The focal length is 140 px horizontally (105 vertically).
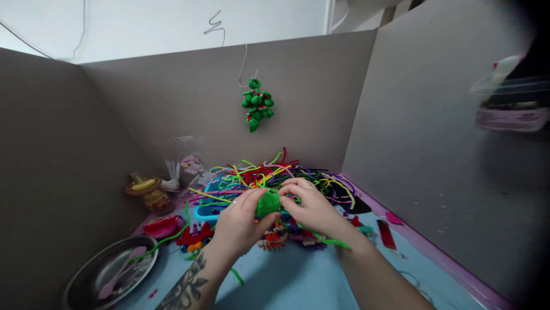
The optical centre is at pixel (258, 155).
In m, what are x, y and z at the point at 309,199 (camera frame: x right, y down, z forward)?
(0.083, 0.094, 0.218)

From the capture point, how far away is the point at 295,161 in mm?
528

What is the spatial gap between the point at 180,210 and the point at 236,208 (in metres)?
0.40

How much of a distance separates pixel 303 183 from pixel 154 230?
0.41 m

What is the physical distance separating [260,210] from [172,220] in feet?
0.97

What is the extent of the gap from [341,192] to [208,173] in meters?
0.52

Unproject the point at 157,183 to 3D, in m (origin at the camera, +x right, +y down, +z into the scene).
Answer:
(-0.319, 0.121, 0.431)

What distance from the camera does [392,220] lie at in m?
0.38

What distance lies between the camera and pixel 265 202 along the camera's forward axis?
9.80 inches

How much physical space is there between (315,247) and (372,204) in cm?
27.7

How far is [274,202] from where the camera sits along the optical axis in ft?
0.82

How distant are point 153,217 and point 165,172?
206 millimetres

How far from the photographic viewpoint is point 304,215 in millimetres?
202

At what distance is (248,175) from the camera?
0.47 metres

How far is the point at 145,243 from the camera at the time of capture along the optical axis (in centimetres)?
40.3

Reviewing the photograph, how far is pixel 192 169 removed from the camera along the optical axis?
0.54 metres

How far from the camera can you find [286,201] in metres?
0.24

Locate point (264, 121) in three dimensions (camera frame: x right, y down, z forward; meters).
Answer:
(0.026, -0.177, 0.528)
